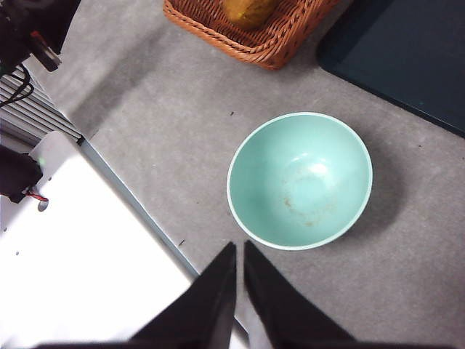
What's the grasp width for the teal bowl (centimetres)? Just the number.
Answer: 12.0
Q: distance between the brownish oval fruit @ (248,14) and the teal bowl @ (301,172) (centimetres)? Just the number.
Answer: 19.5
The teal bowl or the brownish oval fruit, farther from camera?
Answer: brownish oval fruit
